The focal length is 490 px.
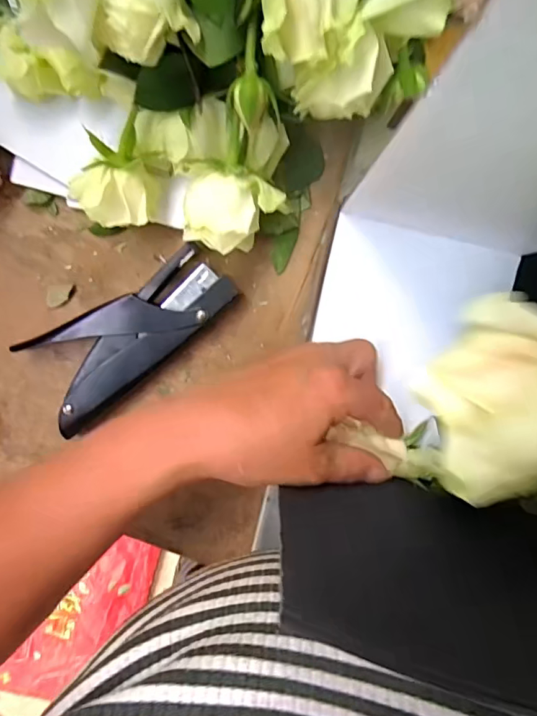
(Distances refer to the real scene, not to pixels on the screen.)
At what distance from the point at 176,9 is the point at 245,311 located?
176mm

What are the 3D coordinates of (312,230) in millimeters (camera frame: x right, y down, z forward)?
(30, -88, 338)

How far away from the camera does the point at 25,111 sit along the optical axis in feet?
1.039

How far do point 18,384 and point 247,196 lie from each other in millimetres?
209

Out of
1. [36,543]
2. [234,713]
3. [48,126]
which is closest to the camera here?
[234,713]

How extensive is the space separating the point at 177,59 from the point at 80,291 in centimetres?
16.2

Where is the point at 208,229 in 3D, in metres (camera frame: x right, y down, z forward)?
(-0.035, -0.075, 0.286)

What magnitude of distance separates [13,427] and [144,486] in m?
0.184

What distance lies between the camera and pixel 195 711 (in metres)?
0.142

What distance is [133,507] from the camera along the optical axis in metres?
0.221

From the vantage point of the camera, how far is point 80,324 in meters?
0.345

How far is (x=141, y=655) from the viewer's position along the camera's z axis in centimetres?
16.6

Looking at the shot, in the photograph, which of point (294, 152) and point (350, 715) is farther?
point (294, 152)

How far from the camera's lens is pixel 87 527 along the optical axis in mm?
214

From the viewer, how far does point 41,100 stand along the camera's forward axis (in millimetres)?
311

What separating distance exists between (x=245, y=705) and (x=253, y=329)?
0.237 metres

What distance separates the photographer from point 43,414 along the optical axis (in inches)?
13.82

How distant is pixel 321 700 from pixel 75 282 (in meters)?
0.291

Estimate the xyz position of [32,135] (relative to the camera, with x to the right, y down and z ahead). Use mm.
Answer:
(-154, -146, 320)

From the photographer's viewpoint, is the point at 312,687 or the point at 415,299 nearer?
the point at 312,687

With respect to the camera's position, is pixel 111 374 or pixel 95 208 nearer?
pixel 95 208

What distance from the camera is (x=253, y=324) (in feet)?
1.137

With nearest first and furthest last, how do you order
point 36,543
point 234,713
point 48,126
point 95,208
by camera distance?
1. point 234,713
2. point 36,543
3. point 95,208
4. point 48,126
